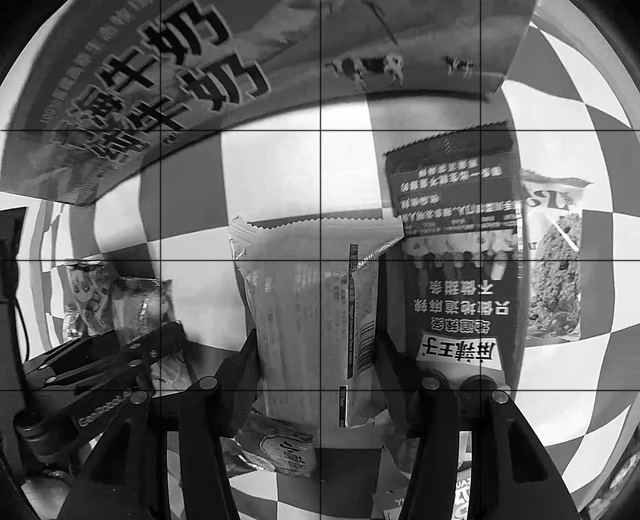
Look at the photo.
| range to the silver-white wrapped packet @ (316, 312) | 9.1 cm |
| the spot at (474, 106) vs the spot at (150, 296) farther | the spot at (150, 296) |
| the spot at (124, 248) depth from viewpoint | 13.9 cm |
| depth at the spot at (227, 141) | 11.1 cm |
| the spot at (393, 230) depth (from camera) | 9.2 cm |
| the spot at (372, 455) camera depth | 11.7 cm |
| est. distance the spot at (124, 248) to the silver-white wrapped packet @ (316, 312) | 15.3 cm |
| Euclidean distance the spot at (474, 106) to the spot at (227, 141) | 12.6 cm |
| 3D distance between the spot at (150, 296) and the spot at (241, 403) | 10.5 cm |
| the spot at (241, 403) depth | 7.5 cm |
